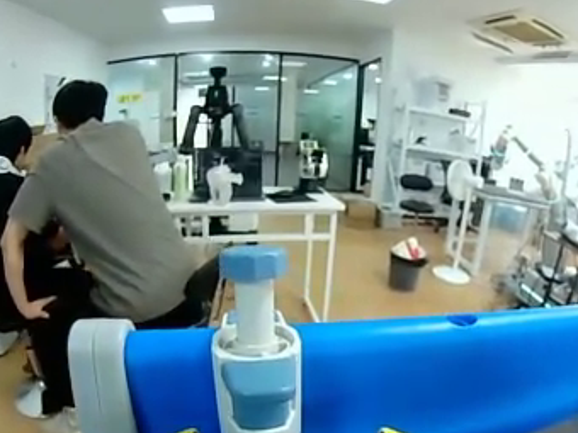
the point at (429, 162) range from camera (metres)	4.31
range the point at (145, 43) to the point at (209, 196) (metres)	4.55
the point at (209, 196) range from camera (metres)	1.69
